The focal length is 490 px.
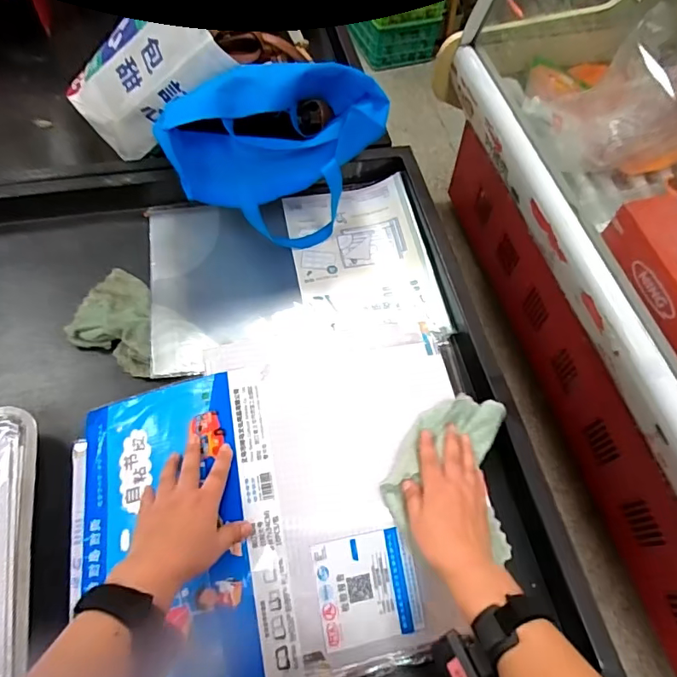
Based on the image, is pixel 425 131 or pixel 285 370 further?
pixel 425 131

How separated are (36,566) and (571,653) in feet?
1.709

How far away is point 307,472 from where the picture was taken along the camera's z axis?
562mm

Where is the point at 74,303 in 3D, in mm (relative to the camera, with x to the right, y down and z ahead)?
(-373, -49, 697)

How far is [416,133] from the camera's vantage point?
1.836 metres

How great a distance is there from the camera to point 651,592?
113.2 cm

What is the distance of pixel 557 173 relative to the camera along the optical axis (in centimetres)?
106.7

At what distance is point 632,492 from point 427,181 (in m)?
1.183

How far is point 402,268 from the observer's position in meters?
0.768

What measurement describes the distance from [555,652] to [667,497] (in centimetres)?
86.5

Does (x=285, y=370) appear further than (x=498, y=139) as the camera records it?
No

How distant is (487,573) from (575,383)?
3.160ft

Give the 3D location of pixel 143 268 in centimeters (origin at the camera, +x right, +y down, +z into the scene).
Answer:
(-29.1, -10.5, 73.6)

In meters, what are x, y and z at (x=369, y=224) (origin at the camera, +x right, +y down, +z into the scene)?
(0.050, -0.184, 0.800)

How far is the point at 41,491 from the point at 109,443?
8.5 cm

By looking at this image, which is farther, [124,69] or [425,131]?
[425,131]

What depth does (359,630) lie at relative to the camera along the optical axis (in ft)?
1.720

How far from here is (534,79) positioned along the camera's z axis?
124.2cm

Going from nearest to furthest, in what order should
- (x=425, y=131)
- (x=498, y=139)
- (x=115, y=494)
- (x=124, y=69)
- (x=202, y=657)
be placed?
(x=202, y=657) < (x=115, y=494) < (x=124, y=69) < (x=498, y=139) < (x=425, y=131)

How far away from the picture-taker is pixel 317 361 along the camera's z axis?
2.103 ft

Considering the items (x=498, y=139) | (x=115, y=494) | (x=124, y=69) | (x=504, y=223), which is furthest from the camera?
(x=504, y=223)

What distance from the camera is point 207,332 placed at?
69.8cm

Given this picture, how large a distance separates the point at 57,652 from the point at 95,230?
0.598 meters
